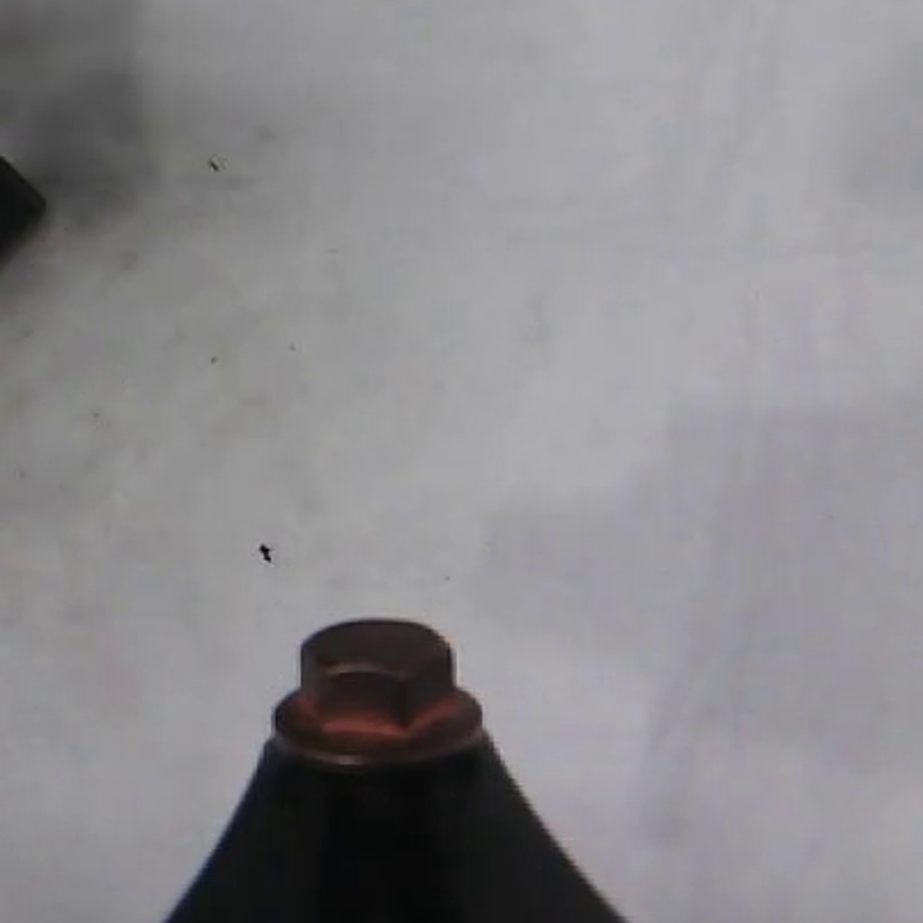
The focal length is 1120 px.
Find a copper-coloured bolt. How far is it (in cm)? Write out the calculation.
Location: (382, 703)
Endpoints: (280, 705), (455, 684)
Apparent size = sqrt((455 - 280)^2 + (705 - 684)^2) = 176 px
Actual size: about 1.7 cm
Distance from the camera = focal length * actual size / apparent size = 1120 * 1.7 / 176 = 10.8 cm
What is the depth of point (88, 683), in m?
0.24
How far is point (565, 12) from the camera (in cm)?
24.2
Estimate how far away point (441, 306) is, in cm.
23.8
